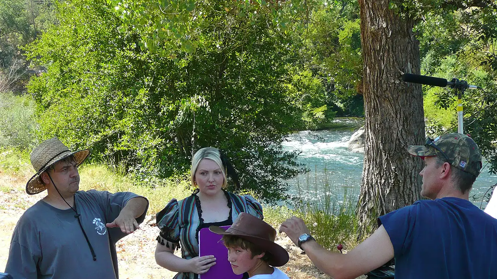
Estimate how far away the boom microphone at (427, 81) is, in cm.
336.9
